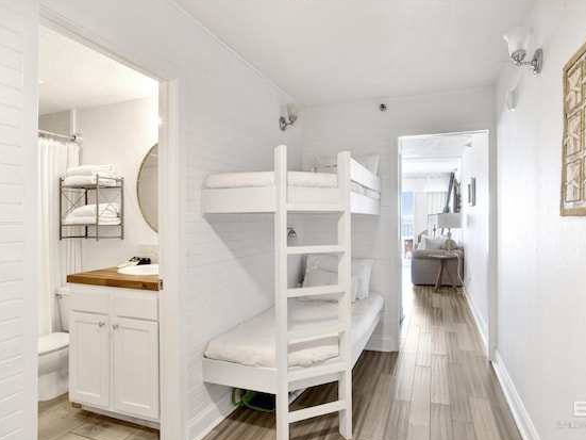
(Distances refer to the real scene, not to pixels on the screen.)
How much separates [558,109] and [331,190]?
3.92 feet

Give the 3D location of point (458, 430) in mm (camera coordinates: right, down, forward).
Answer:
(1049, 1331, 2249)

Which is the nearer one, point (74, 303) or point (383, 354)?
point (74, 303)

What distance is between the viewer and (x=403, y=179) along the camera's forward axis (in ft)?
33.3

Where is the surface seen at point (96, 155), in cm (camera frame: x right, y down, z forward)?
(-182, -60, 341)

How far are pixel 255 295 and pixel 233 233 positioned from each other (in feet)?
2.06

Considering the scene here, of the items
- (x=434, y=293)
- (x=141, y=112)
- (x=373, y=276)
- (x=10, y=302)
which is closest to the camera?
(x=10, y=302)

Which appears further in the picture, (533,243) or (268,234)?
(268,234)

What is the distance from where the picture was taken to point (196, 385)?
2.26 meters

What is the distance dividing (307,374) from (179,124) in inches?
64.9

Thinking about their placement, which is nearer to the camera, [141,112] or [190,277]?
[190,277]

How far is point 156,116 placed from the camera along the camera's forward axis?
10.4 feet

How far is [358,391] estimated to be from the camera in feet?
9.25

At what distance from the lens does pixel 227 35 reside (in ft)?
8.11

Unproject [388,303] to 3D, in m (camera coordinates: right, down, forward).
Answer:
(0.99, 0.86, 3.70)

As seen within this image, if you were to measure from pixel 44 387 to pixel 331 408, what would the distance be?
2196 mm

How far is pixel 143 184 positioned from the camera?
3.18m

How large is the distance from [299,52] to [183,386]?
2.40 m

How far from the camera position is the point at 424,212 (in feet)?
34.4

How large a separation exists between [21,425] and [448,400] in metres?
2.56

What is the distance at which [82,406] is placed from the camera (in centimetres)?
262

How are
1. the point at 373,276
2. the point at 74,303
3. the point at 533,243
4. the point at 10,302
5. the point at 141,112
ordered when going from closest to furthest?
the point at 10,302, the point at 533,243, the point at 74,303, the point at 141,112, the point at 373,276

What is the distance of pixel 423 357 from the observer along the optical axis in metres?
3.47
